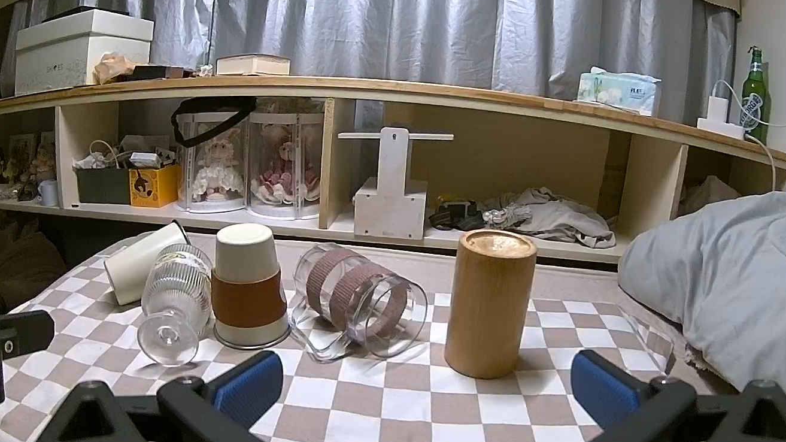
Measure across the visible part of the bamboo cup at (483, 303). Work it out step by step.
Actual size ≈ 6.7 cm
Edges: (451, 299), (526, 309)
Size in the image = √((526 − 451)² + (309 − 299)²) = 76 px
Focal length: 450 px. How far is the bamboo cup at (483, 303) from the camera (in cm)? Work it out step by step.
Depth = focal length × actual size / size in the image = 450 × 6.7 / 76 = 39.7 cm
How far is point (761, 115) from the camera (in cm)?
86.1
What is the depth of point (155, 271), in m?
0.383
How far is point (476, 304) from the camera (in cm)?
37.1
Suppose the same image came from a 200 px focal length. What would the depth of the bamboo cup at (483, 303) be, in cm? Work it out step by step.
Depth = focal length × actual size / size in the image = 200 × 6.7 / 76 = 17.6 cm
